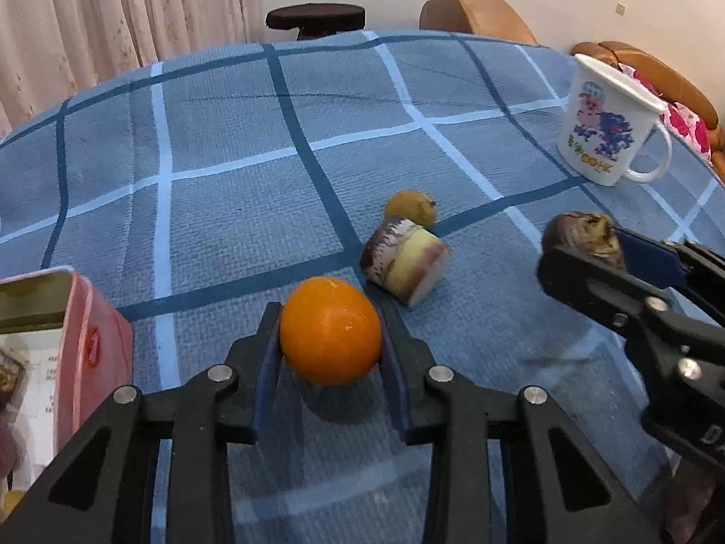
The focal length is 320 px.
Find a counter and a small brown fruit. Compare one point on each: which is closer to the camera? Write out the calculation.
Counter: at (219, 193), depth: about 20.4 cm
Small brown fruit: at (410, 206), depth: about 16.4 cm
Depths: 16.4 < 20.4
Answer: small brown fruit
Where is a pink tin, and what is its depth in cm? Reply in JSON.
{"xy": [88, 330], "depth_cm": 9.8}
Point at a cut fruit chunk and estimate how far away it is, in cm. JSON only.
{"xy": [405, 262], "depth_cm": 13.1}
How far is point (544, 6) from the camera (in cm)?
155.5
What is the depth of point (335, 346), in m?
0.09
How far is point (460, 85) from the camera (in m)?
0.28
